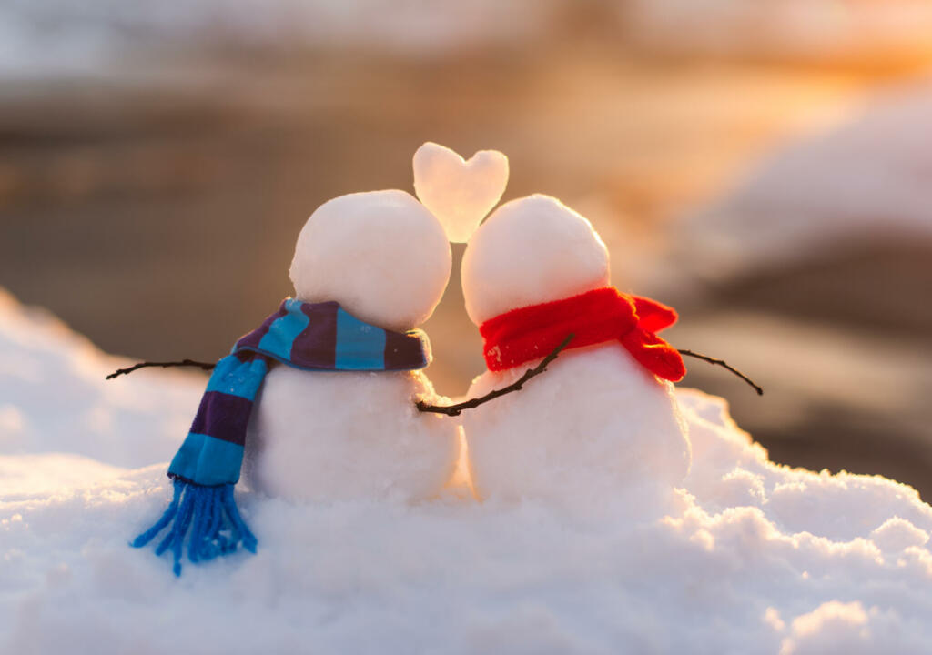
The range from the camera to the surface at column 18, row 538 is 50.9cm.
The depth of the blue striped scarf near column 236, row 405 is 50.7cm.
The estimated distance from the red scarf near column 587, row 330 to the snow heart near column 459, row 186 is 8.8cm.
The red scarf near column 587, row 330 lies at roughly 51.6cm from the camera.
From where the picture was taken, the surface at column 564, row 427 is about 51.0cm away.
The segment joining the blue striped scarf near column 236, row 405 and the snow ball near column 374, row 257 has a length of 8.7cm.
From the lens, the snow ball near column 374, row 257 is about 51.5cm away.
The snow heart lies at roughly 53.5cm from the camera.
